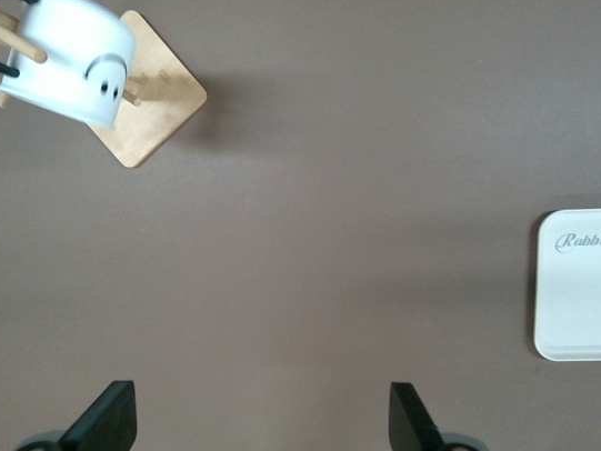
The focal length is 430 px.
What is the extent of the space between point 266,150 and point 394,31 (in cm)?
23.9

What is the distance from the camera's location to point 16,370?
0.673 metres

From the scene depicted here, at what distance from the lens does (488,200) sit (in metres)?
0.617

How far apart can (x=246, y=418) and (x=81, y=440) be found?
1.992 feet

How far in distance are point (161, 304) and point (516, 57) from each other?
2.027ft

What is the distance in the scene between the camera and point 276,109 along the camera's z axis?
61.6 centimetres

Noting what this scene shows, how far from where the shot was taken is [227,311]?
649 mm

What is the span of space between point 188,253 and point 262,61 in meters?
0.297

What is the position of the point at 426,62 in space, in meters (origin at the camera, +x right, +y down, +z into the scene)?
(0.172, -0.223, 0.602)

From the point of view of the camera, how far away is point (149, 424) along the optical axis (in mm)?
673

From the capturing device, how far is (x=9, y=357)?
0.671 meters

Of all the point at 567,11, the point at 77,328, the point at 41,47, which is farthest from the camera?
the point at 77,328

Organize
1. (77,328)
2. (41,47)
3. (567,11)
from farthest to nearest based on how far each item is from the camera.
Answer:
(77,328) > (567,11) > (41,47)

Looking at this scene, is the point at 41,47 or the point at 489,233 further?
the point at 489,233

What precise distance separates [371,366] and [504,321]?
20.7 centimetres

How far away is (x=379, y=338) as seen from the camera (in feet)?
2.111

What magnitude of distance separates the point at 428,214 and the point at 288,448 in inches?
16.66

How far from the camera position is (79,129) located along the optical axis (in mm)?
630

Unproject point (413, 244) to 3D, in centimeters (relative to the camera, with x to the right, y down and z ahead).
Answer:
(16.4, 2.9, 62.8)

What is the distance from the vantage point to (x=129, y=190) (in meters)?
0.636

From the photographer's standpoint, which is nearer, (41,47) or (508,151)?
(41,47)

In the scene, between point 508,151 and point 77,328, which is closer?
point 508,151

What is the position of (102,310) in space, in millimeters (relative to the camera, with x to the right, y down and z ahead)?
(-309, 133, 657)
